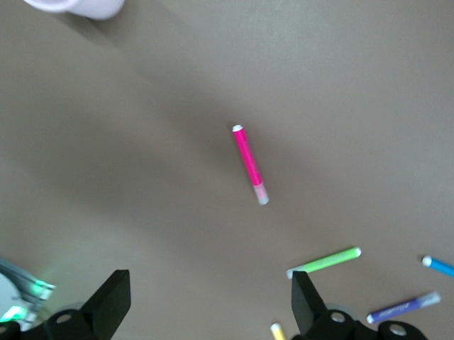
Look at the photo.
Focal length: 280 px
- How far the fingers are from the pink marker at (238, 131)? Measure in centimeters. No need to be exact.
- Something like 26 centimetres.
